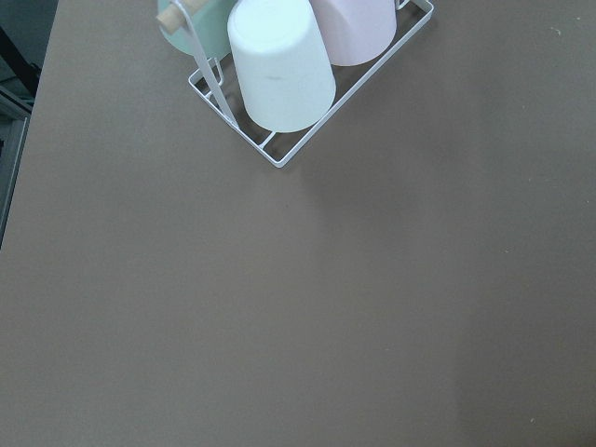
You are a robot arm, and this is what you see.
point [575, 154] camera distance: 411 millimetres
measured depth of point [266, 47]: 277 millimetres
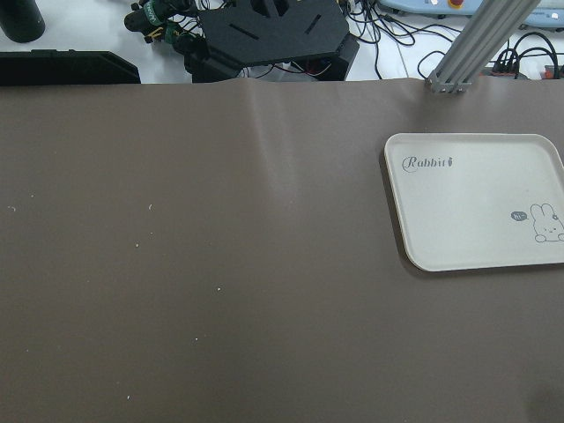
point [119, 322] camera distance: 483 millimetres
measured depth of point [216, 118]: 613 millimetres
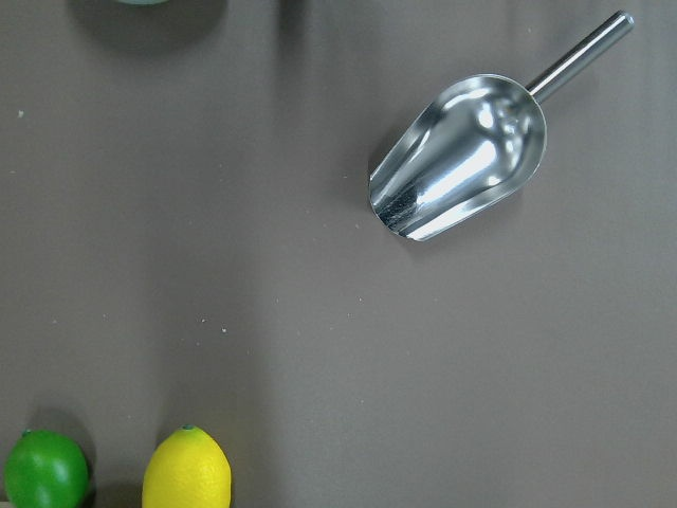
point [454, 146] camera distance: 393 millimetres
measured depth of point [517, 344]: 425 millimetres
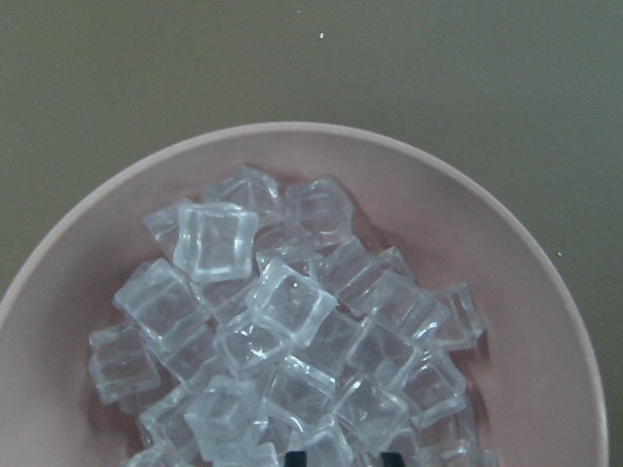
point [523, 266] camera distance: 160 millimetres
measured depth of point [219, 31]: 258 millimetres
